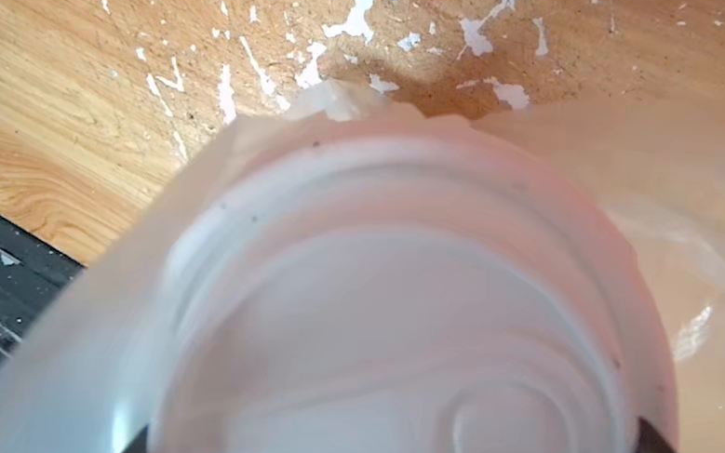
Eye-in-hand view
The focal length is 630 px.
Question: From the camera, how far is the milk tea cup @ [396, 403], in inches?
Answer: 4 inches.

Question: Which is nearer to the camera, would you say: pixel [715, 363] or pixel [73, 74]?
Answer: Pixel [715, 363].

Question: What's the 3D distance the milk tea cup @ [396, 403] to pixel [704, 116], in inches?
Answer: 8 inches.

